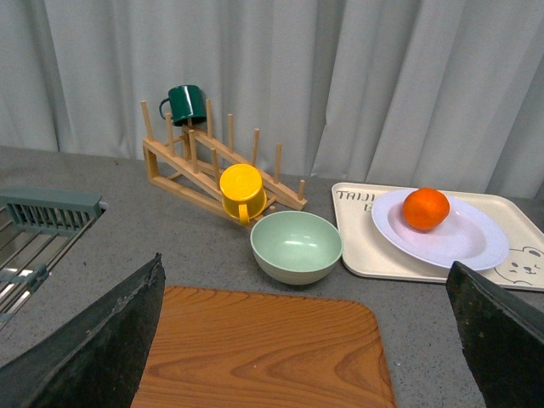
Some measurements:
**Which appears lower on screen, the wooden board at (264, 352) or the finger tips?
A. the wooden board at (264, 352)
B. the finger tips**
A.

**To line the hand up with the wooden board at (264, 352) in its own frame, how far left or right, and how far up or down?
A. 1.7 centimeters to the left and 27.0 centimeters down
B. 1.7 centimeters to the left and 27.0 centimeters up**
A.

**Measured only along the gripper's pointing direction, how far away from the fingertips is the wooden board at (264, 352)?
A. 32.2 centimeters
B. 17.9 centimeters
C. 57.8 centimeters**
B.

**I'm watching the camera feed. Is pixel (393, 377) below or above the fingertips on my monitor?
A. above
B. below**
B.

